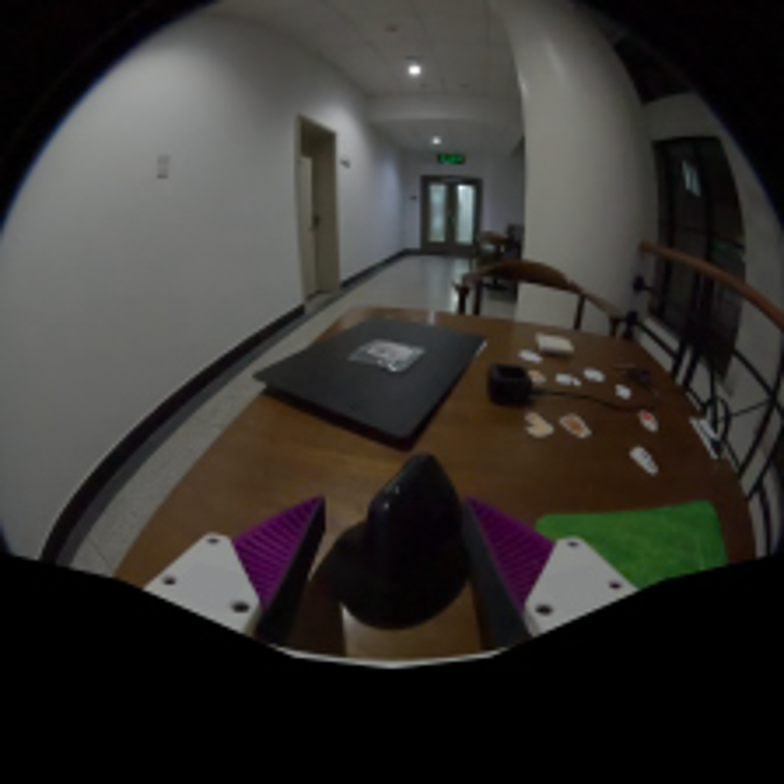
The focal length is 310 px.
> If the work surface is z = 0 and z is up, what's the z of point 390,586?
4.0 cm
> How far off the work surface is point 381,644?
0.0 cm
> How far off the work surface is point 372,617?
1.7 cm
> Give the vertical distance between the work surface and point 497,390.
1.8 cm
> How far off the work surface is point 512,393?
1.6 cm
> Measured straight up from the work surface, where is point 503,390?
1.9 cm
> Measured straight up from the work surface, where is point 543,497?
0.0 cm
